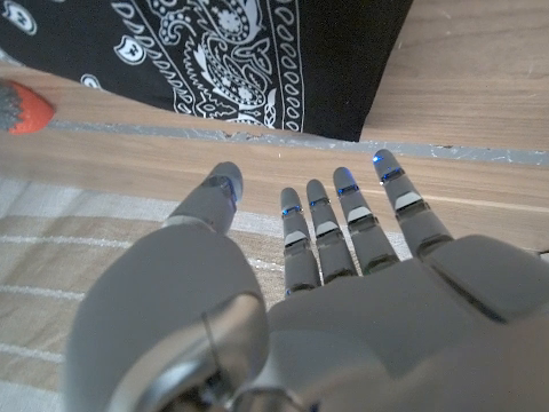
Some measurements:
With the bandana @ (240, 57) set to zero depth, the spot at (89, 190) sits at 18.2 inches.
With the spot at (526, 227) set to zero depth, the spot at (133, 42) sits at -5.1 inches.
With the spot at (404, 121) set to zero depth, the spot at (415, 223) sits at -3.6 inches.
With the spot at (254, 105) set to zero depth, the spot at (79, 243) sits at 15.2 inches.
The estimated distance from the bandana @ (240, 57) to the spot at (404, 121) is 5.0 inches.
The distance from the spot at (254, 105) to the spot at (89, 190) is 23.4 inches.
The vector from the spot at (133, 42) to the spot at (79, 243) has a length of 22.0 inches.
